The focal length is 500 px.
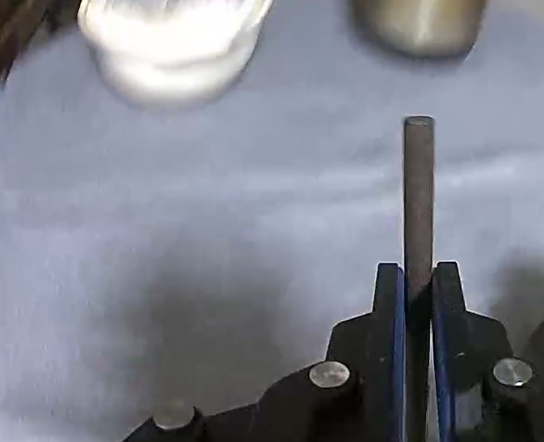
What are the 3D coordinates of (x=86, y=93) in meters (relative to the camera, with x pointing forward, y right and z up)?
(0.440, -0.181, 0.111)

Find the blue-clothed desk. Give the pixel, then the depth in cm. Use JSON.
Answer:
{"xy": [168, 208], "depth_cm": 36.8}

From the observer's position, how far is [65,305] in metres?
0.31

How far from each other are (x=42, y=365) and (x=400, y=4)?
0.45 metres

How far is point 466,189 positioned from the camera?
0.39m

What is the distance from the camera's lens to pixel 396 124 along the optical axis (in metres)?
0.44

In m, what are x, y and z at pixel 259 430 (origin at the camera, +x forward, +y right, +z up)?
(0.073, -0.003, -0.032)

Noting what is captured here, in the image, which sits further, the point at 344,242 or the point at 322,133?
the point at 322,133

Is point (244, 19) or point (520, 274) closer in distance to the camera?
point (520, 274)

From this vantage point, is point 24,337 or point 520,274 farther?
point 520,274

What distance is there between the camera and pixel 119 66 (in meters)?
0.42

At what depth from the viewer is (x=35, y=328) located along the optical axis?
301 millimetres

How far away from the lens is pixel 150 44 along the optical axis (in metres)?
0.38

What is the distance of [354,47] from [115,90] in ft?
0.84

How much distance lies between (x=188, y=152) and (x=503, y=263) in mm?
263

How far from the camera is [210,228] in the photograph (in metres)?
0.36

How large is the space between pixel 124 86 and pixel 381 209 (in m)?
0.26

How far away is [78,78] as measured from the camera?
0.45 metres
